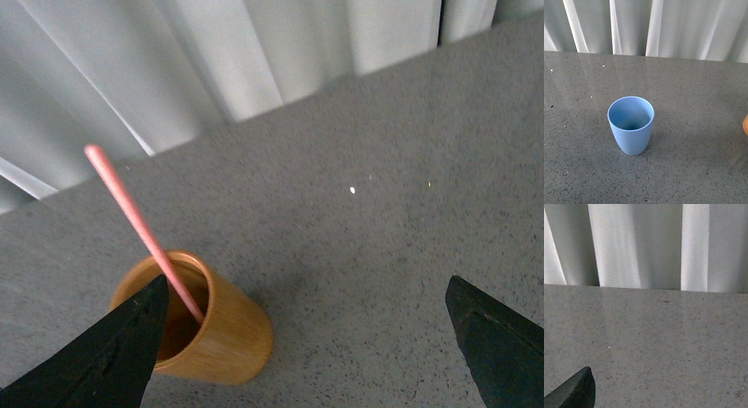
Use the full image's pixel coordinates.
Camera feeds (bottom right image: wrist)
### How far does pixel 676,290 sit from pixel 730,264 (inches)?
Somewhere around 4.8 inches.

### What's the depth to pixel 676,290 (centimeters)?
Pixel 676,290 sits about 69.2 centimeters away.

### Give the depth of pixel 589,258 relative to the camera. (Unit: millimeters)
Estimated at 700 millimeters.

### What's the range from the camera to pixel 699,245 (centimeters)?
Depth: 58.5 centimeters.

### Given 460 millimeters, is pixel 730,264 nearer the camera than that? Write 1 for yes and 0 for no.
0

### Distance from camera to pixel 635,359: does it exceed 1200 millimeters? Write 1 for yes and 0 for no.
0

